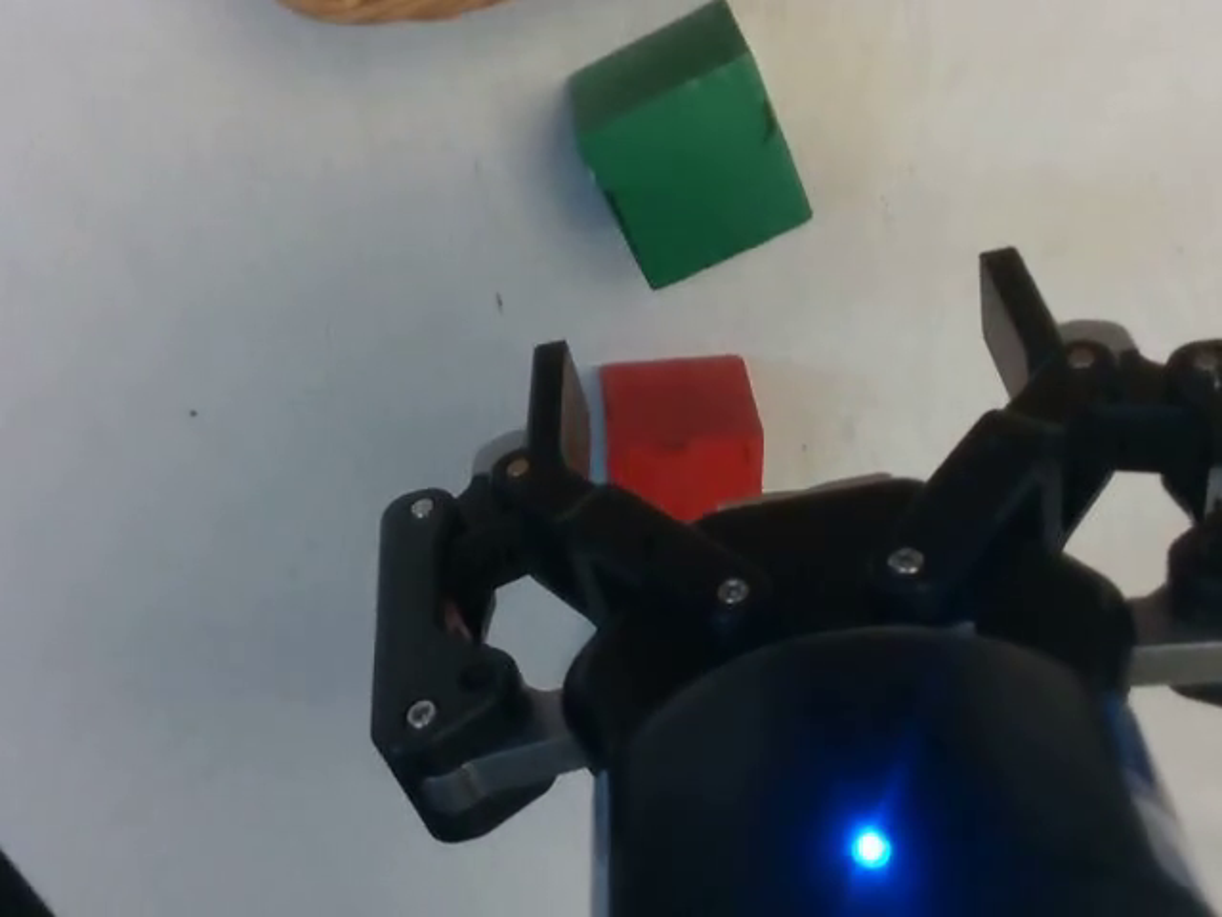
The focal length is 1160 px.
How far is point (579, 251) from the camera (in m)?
0.37
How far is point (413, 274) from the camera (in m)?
0.37
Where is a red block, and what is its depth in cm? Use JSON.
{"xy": [682, 434], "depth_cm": 35.9}
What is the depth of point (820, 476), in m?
0.43
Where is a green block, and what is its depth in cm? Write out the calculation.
Position in the image: (688, 142)
Edges: (634, 43), (739, 253)
Size in the image = sqrt((739 - 634)**2 + (253 - 43)**2) = 235 px
True size ~ 6.5 cm
Depth = focal length * true size / size in the image = 1160 * 6.5 / 235 = 32.1 cm
